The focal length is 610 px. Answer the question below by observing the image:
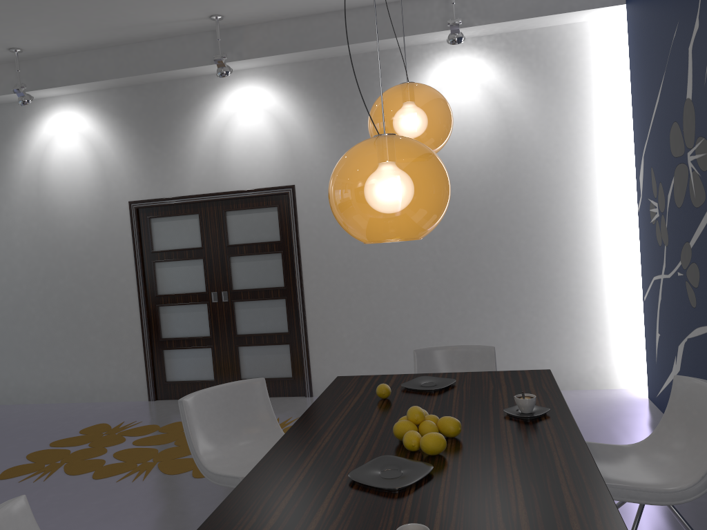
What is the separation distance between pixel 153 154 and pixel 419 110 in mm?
4377

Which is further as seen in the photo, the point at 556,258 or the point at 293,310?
the point at 293,310

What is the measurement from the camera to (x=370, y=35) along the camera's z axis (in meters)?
5.31

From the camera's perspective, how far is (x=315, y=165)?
5796 millimetres

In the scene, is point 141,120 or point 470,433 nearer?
point 470,433

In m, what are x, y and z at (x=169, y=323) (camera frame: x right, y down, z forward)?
(-1.88, 0.60, 6.26)

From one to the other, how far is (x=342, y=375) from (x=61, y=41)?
4.00 m

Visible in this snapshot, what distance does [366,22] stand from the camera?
5.31 metres

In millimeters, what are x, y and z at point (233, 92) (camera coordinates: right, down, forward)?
(-1156, -1670, 5911)

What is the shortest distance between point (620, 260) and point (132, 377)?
16.0ft

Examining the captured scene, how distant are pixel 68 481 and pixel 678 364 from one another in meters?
4.29

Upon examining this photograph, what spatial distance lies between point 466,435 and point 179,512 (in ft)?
7.04

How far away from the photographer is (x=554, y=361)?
5480 mm

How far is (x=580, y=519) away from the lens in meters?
1.57

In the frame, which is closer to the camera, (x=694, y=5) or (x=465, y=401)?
(x=465, y=401)

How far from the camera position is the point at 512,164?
5.44m

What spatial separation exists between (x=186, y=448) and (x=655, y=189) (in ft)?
13.2

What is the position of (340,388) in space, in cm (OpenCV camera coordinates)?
(-6, 62, 308)

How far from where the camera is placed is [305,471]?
2.04 m

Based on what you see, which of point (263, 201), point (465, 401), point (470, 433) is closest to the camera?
point (470, 433)

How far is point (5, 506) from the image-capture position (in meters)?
1.90

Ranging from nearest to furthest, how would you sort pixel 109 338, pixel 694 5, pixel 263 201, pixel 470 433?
1. pixel 470 433
2. pixel 694 5
3. pixel 263 201
4. pixel 109 338

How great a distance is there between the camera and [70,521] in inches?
142
